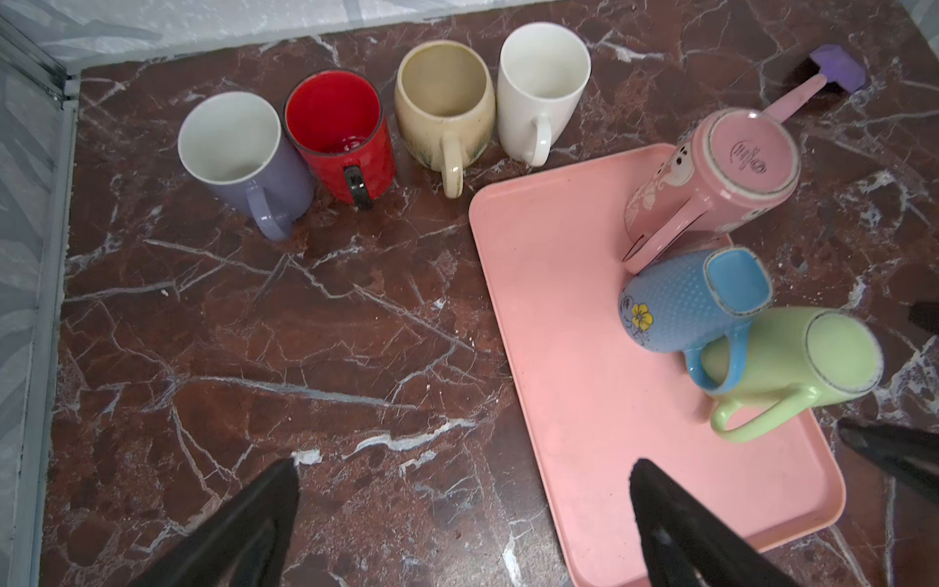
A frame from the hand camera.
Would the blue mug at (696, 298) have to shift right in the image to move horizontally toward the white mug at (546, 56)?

No

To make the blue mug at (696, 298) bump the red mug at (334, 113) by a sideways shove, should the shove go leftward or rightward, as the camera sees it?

Leftward

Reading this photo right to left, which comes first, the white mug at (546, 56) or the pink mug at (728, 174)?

The pink mug

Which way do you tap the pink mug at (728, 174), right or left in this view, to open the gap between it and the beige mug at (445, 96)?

Right

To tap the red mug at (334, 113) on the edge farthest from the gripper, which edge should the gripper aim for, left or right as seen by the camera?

Left

